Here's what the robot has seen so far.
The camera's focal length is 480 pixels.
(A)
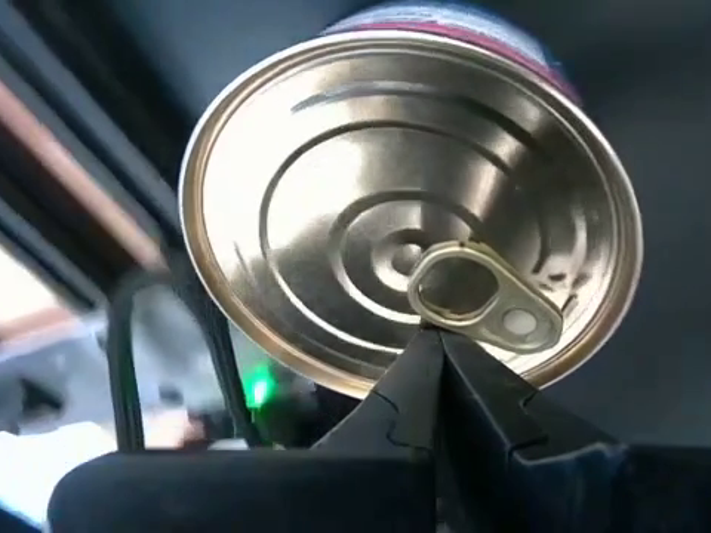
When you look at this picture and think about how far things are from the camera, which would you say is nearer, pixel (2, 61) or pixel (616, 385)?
pixel (2, 61)
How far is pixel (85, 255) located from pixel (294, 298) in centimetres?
10 centimetres
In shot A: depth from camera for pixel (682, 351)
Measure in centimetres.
15 centimetres
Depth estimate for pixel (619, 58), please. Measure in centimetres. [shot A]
10 centimetres
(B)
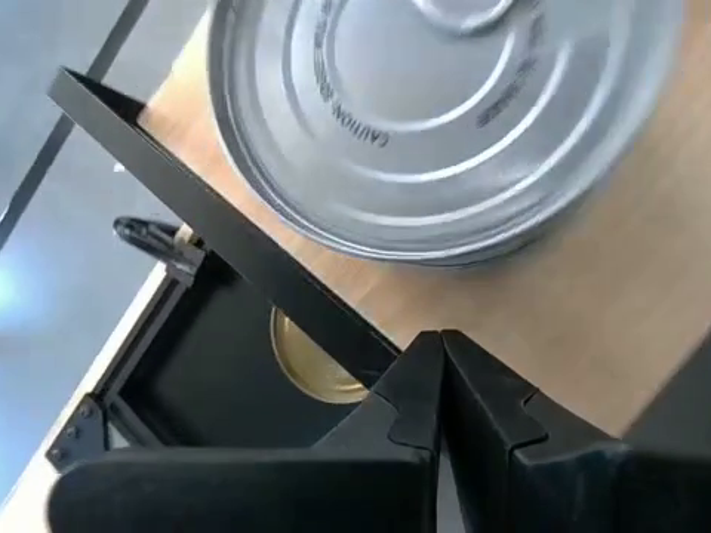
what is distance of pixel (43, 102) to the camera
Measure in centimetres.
173 centimetres
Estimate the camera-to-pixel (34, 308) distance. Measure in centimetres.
171 centimetres
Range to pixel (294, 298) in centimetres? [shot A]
12 centimetres
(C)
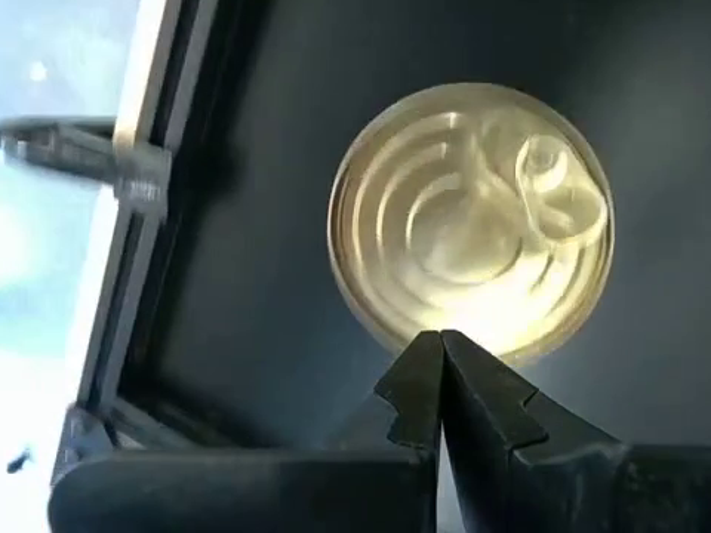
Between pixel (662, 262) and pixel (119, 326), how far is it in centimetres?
23 centimetres
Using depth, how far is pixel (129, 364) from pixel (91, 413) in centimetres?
3 centimetres
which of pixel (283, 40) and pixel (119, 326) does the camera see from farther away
pixel (119, 326)
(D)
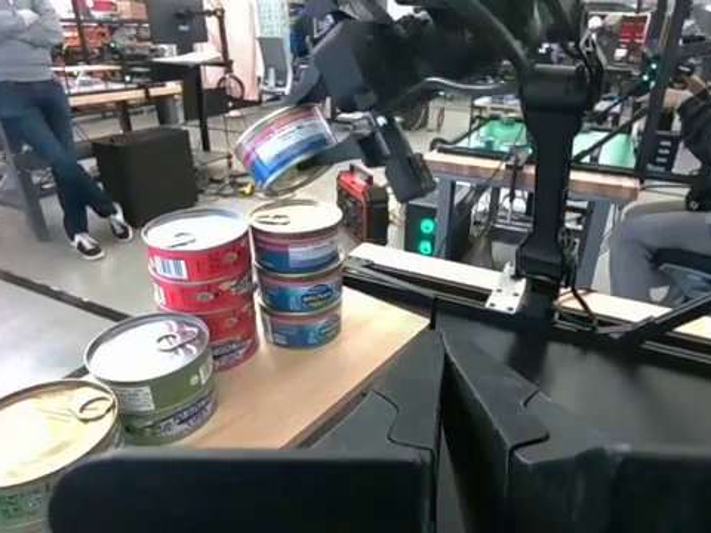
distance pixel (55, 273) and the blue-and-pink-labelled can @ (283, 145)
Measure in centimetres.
284 centimetres
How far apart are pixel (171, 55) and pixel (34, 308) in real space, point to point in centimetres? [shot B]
96 centimetres
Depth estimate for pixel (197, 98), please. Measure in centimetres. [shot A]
13 centimetres
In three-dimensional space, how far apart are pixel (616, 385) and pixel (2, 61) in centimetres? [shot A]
21 centimetres
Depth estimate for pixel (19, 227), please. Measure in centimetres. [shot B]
176 centimetres
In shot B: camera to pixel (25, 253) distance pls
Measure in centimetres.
174 centimetres
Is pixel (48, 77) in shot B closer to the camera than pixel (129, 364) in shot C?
no
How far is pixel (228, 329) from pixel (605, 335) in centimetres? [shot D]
57 centimetres
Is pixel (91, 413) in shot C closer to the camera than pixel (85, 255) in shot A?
no
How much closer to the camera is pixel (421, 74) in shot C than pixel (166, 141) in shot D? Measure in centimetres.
314 centimetres
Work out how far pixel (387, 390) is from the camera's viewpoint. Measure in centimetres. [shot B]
7 centimetres
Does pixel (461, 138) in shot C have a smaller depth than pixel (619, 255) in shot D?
yes
